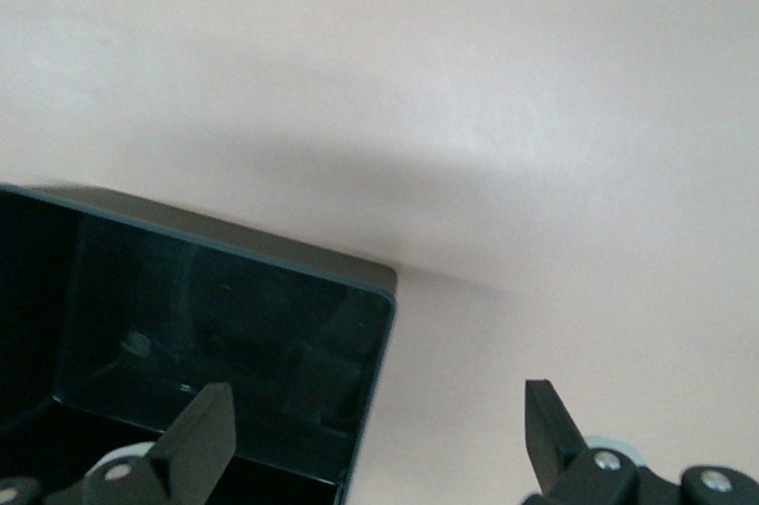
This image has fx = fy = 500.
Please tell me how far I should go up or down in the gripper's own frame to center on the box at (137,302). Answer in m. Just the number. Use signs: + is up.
-0.065

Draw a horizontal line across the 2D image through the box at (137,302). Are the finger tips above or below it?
Below.

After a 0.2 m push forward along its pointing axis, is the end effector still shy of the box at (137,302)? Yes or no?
Yes.

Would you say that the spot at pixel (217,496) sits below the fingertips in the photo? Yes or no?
Yes.

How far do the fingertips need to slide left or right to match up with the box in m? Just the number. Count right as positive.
-0.250

